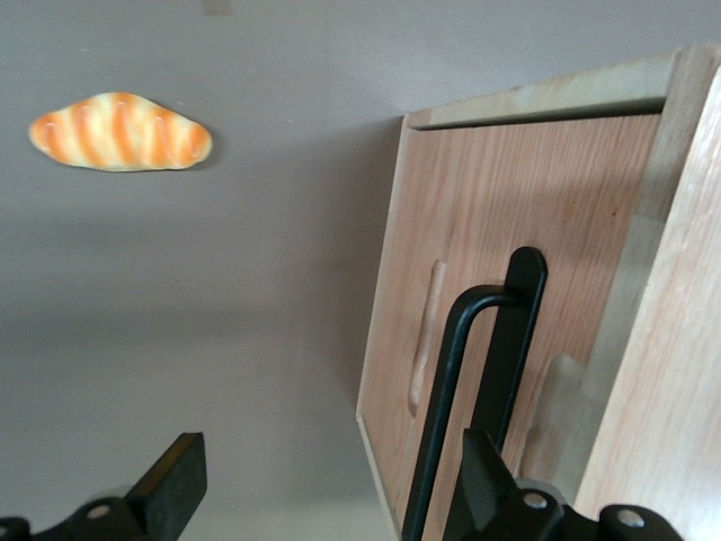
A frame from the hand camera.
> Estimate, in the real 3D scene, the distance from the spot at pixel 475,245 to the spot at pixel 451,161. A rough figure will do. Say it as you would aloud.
seventy-seven millimetres
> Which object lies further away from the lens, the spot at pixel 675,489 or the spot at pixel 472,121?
the spot at pixel 472,121
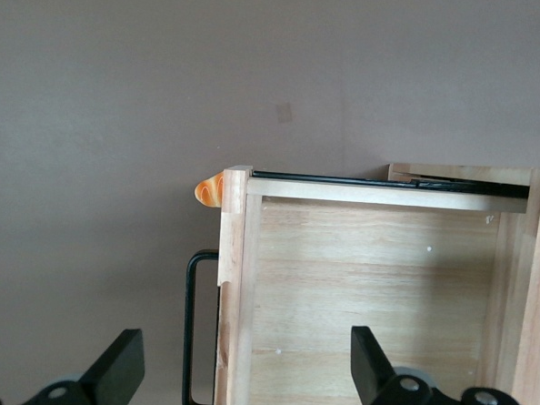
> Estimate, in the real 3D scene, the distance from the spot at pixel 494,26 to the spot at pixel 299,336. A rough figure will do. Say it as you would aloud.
five hundred fifty-six millimetres
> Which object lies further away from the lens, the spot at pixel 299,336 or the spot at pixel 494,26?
the spot at pixel 494,26
